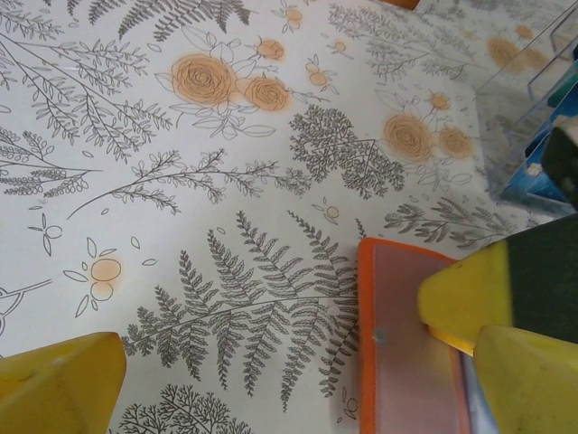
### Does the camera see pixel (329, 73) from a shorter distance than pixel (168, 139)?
no

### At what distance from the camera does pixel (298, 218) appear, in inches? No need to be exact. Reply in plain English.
I'd say 8 in.

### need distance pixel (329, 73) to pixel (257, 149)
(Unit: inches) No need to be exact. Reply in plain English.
Best guess: 4 in.

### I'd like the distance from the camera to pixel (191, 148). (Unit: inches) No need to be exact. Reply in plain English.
That's 8 in.

